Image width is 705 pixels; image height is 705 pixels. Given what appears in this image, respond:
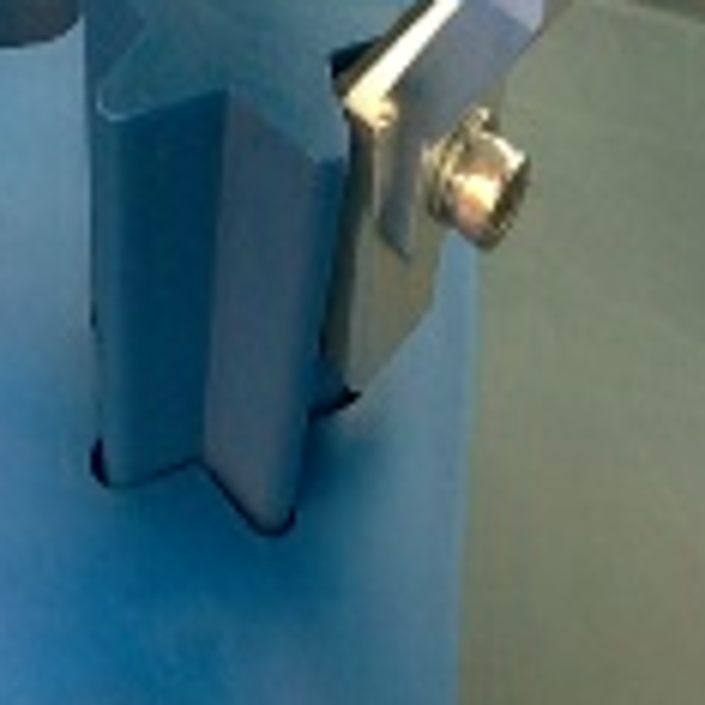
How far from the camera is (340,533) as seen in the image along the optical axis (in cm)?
14.2

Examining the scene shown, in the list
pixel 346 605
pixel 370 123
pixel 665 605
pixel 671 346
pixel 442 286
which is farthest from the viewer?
pixel 671 346

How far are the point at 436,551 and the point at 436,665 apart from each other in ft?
0.050

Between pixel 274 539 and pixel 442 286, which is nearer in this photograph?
pixel 274 539

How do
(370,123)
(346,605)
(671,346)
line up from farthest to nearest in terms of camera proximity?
(671,346) > (346,605) > (370,123)

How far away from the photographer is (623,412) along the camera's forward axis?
24.0 centimetres

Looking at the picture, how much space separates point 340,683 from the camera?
0.128 meters

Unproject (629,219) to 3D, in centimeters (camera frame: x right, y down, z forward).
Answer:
(7.8, -2.8, 28.2)

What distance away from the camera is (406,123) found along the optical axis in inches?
4.56

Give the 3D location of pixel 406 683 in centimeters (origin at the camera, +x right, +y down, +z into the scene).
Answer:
(0.7, 3.5, 13.1)

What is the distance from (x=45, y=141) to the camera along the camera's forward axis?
17.6cm

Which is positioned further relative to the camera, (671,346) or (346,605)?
(671,346)

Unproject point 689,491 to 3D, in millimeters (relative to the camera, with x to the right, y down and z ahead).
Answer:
(79, 25, 230)

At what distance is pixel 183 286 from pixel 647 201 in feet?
0.651

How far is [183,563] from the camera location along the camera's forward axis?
13.3cm

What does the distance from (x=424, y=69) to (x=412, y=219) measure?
14 millimetres

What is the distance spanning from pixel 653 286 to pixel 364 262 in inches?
6.51

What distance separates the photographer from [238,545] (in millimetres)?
137

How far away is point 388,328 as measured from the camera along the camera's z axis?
0.133 meters

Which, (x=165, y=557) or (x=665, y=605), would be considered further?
(x=665, y=605)

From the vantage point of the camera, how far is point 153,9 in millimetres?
119
